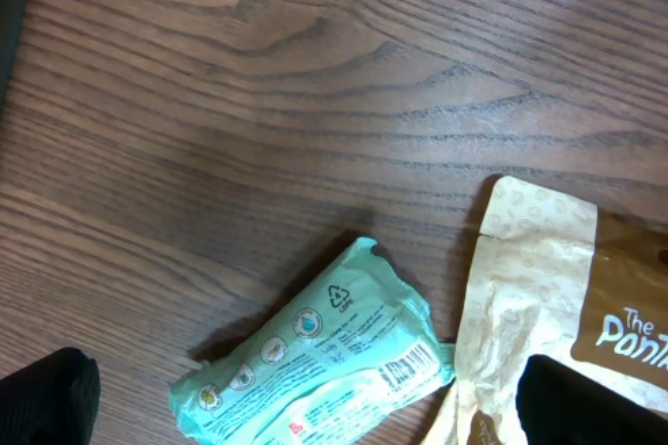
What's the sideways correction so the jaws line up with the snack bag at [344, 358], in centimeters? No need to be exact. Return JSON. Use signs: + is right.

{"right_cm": 2}

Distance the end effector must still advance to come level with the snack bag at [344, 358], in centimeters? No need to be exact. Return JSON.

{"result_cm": 8}

